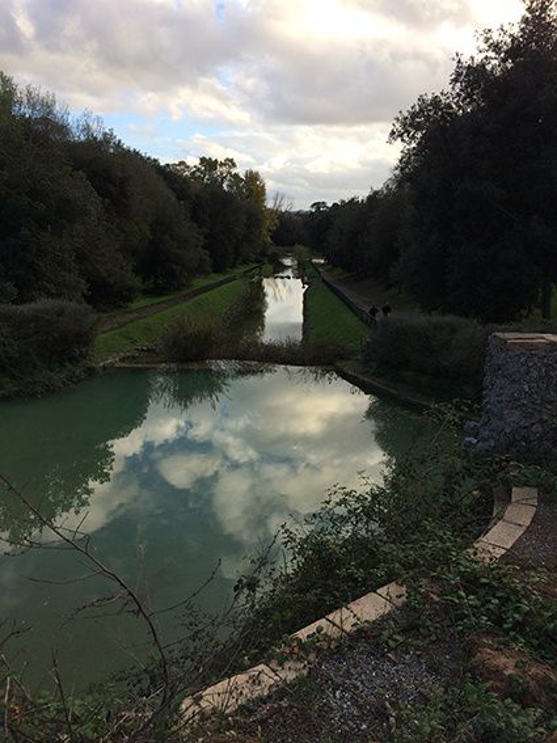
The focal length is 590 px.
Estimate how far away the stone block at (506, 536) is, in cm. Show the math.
Edges: (481, 541), (526, 526)
Real size ≈ 43.0 cm
Size in the image = √((526 − 481)² + (541 − 526)²) = 47 px
Distance = focal length × real size / size in the image = 590 × 43.0 / 47 = 539.8 cm
